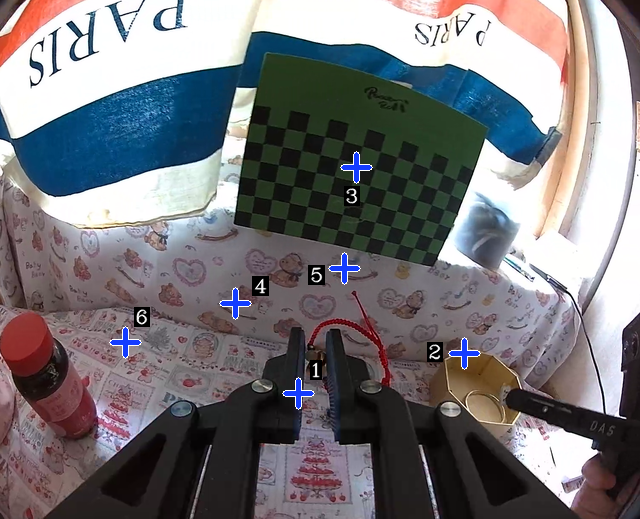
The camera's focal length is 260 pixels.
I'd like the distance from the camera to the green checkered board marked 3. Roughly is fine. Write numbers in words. seventeen centimetres
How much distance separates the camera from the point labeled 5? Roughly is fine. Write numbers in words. twenty-four centimetres
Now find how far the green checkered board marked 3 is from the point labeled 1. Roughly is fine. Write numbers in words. fifteen centimetres
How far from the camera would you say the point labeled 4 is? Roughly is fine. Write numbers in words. twenty-five centimetres
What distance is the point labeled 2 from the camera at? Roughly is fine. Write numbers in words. twenty-nine centimetres
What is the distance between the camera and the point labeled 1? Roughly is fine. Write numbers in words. eight centimetres
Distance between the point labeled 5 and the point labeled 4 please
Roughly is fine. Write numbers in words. eleven centimetres
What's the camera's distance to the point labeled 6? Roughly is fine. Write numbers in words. twenty-one centimetres
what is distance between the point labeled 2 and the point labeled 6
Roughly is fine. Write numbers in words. forty centimetres
